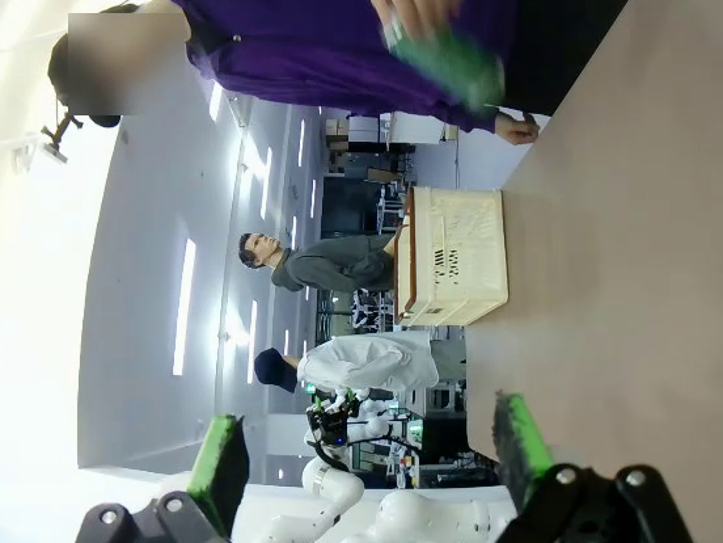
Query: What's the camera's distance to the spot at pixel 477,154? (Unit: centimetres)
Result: Around 341.2 cm
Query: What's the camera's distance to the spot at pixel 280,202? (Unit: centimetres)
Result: Around 495.4 cm
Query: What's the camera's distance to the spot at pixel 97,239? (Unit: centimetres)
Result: Around 218.4 cm
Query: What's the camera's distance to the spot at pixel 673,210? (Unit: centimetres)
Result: Around 40.5 cm
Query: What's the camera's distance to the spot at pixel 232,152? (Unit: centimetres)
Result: Around 403.0 cm
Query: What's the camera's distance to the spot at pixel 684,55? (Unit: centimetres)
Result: Around 35.9 cm
